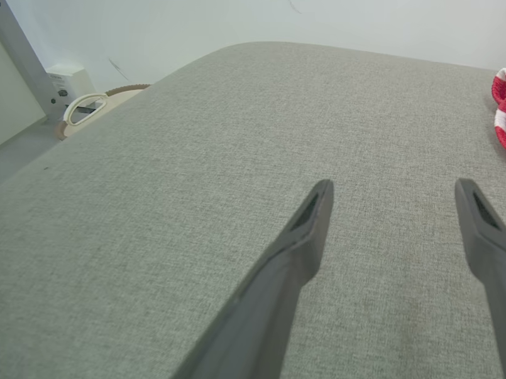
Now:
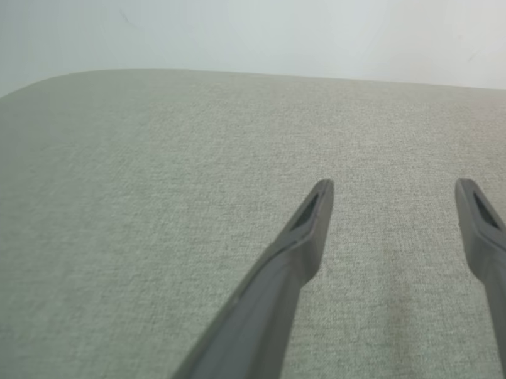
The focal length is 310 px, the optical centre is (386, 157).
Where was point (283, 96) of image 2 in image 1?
[426, 74]
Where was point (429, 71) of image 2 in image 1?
out of view
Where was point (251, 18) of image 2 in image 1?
[389, 6]
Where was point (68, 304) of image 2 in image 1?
[306, 191]
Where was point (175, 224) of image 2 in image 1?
[367, 153]
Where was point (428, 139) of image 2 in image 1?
out of view
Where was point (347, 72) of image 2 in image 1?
[464, 60]
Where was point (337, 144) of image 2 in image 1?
[479, 115]
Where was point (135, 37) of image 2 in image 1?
[294, 17]
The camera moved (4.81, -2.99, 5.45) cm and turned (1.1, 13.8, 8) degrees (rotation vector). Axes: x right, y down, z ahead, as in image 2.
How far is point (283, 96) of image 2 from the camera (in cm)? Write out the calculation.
Same point in image 1: (426, 74)
Lens distortion: small
With the camera's turn undone = (426, 74) rotated by (-1.1, -13.8, -8) degrees = (340, 81)
Parallax in x = 340 - 283 = 57 px
Pixels from centre = 340 - 386 = -46 px
Depth = (focal length × move right - pixels from centre × move ahead) / parallax = (310 × 4.81 - (-46) × 5.45) / 57 = (1491.1 - (-250.7)) / 57 = 1741.8 / 57 = 30.6 cm
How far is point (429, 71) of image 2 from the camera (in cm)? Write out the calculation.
Same point in image 1: out of view, so can't triangulate
Depth by eye ≈ 57.0 cm
